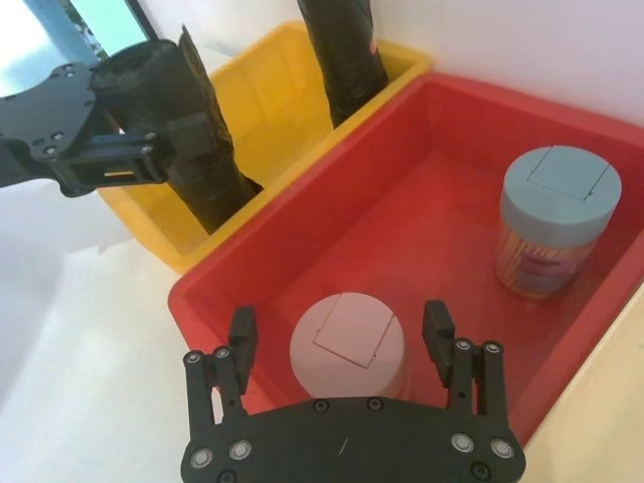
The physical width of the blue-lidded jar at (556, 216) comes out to 49 millimetres.
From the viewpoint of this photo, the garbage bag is 232 millimetres away.
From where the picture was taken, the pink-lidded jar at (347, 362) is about 168 millimetres away.
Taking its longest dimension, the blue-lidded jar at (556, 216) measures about 87 millimetres.
